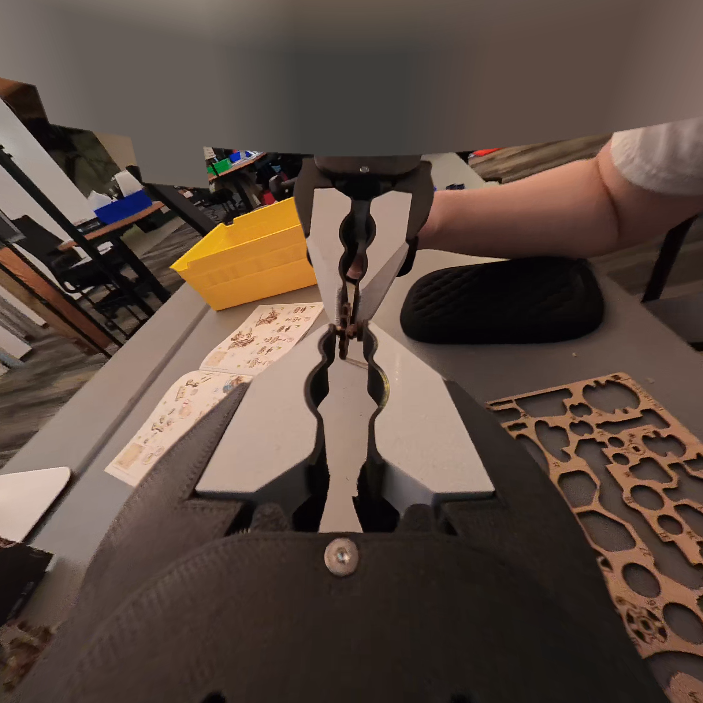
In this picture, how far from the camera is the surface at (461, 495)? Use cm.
6.4

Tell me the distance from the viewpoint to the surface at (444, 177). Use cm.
79.3

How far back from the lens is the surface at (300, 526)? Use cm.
21.1

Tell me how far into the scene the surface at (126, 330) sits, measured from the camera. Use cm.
270.3

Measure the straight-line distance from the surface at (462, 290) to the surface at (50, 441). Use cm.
57.4

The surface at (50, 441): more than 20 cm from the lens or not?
Yes.

